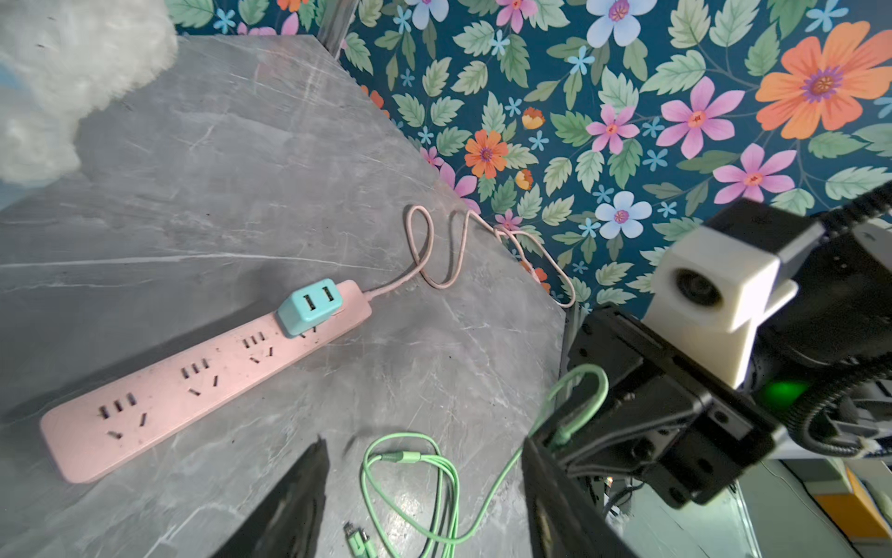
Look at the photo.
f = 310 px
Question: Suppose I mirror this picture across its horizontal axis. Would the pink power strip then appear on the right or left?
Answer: left

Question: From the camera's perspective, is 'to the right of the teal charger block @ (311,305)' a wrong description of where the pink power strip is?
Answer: yes

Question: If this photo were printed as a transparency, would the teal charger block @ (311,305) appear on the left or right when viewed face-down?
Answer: right

